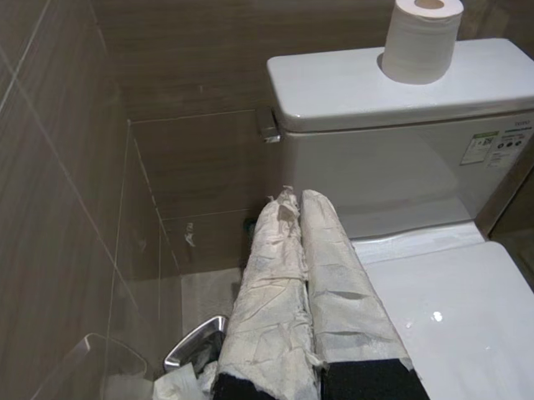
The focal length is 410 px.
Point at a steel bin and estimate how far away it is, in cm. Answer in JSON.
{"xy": [194, 341], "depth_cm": 83.3}
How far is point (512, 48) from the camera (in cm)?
64.6
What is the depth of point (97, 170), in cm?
57.5
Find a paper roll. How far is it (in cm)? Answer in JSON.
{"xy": [421, 40], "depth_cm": 53.4}
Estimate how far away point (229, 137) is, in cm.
87.4
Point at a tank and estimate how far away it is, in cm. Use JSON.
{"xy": [412, 150], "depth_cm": 62.2}
